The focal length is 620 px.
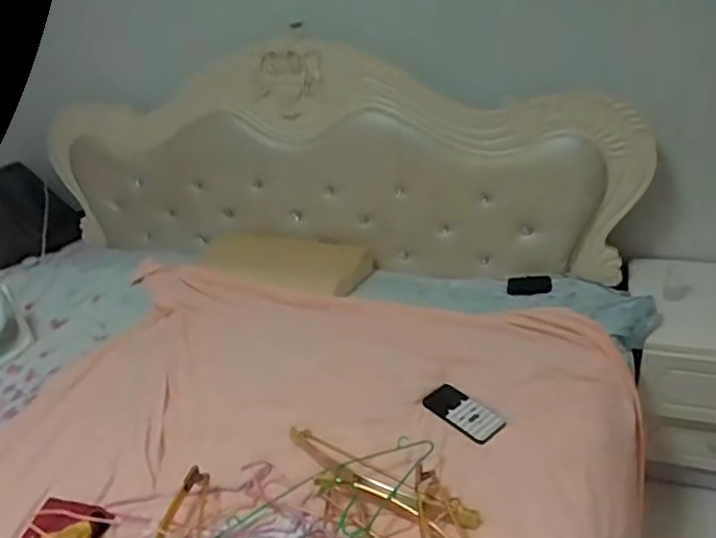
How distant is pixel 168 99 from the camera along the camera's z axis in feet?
5.357

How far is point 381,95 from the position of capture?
4.581ft

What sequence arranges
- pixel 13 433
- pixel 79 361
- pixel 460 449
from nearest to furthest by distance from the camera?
pixel 460 449, pixel 13 433, pixel 79 361

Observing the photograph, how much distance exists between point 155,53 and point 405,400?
3.540 ft

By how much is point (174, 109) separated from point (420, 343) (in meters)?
0.931

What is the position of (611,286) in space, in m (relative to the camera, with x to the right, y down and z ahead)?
(0.593, 0.042, 1.427)

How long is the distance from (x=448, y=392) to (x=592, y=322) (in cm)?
33.1

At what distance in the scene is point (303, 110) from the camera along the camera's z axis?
151.1cm

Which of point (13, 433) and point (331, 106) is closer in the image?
point (13, 433)

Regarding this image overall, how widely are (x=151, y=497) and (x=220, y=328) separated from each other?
1.360 feet

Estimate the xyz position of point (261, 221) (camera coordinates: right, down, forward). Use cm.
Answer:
(-26.2, -12.9, 167.8)

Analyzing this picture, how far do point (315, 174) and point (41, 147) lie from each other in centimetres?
88.4

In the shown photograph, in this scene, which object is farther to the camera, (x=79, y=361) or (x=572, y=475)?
(x=79, y=361)

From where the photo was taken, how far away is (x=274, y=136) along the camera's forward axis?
1560mm

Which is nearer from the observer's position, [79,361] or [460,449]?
[460,449]

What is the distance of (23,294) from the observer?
5.255 feet

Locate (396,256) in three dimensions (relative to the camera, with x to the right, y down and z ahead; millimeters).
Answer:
(101, -31, 1590)

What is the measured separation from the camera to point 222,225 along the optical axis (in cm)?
172.6

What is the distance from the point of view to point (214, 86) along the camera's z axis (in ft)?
5.131

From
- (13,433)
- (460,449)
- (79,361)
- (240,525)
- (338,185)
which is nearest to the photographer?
(240,525)

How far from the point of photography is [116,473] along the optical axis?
1.110 m

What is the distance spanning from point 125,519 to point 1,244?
1215mm

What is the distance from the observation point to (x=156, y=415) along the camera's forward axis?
1.184 metres
